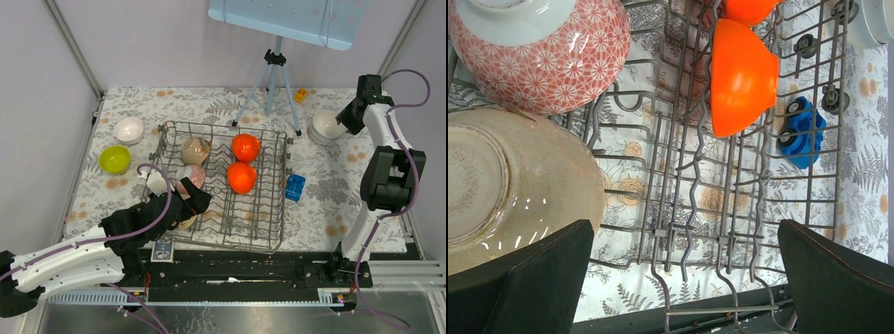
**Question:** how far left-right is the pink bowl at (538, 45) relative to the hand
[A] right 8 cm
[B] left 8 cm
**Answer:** [B]

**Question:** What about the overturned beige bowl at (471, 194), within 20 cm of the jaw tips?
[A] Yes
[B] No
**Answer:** [A]

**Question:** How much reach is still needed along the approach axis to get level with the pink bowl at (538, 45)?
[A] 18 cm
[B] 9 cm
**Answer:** [B]

